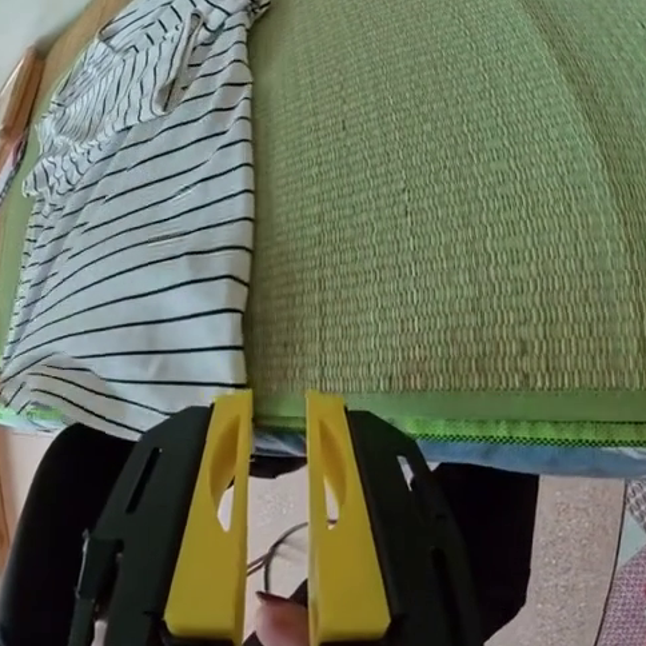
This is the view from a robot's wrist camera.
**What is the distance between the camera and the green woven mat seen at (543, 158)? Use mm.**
168

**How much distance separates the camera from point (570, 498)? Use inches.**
22

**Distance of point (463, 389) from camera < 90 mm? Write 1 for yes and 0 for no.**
0

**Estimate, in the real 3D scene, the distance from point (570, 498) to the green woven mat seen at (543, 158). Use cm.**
64

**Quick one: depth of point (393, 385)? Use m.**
0.19

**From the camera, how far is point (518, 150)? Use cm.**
18

